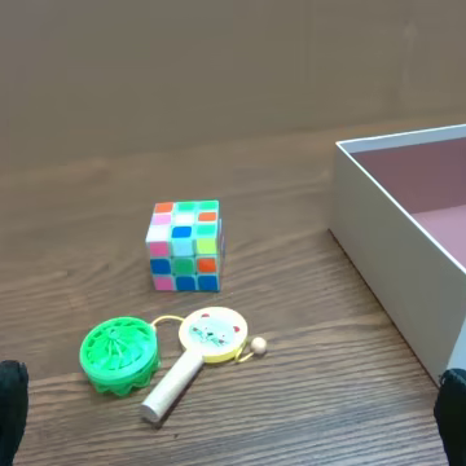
**Question:** If you spun the picture half a turn, which of the colourful puzzle cube at (185, 244) or the green round toy would sit higher in the frame?
**Answer:** the green round toy

**Question:** Sorting by position in the frame with the lowest in the image listed first, which of the colourful puzzle cube at (185, 244) or the green round toy comes first?
**Answer:** the green round toy

**Question:** A vertical line starts at the photo's centre and slides sideways. To cross the green round toy before reaching a side edge, which way should it slide, left or right?
**Answer:** left

